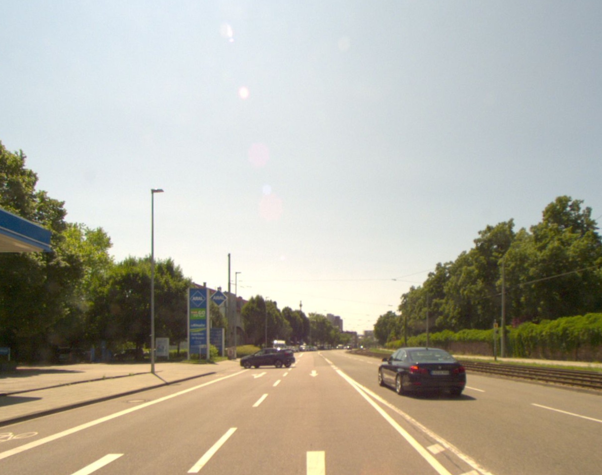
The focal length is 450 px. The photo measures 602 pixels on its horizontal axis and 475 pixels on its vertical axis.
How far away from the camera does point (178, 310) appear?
47.8m

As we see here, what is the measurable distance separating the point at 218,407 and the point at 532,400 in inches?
334

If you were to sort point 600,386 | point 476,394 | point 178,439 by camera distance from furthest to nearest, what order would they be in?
point 600,386 > point 476,394 > point 178,439

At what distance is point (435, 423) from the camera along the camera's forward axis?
26.8 feet

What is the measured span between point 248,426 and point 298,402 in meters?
3.58

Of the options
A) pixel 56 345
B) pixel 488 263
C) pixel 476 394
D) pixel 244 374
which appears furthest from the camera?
pixel 488 263

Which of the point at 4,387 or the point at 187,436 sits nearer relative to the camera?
the point at 187,436

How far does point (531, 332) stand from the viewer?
39.8m

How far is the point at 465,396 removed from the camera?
12.1m

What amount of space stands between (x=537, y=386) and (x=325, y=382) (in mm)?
7879

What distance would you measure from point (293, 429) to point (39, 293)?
29.0 m

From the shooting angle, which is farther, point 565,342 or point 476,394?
point 565,342

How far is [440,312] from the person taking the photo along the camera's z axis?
3022 inches

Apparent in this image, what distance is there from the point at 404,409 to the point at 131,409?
7.46 meters

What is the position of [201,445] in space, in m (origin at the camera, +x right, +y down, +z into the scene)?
(-1.72, 3.53, 7.11)

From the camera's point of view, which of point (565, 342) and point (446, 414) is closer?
point (446, 414)

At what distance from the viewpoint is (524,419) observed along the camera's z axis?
8525mm

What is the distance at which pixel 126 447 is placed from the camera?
707cm

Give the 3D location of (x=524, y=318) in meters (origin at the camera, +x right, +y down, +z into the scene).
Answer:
(22.96, 8.31, 45.24)

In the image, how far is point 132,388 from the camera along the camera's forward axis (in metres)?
16.6

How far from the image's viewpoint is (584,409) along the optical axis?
9883mm

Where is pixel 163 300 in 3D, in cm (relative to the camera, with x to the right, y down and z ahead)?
(-1491, 692, 4874)

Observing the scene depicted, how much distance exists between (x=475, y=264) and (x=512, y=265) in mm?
13686
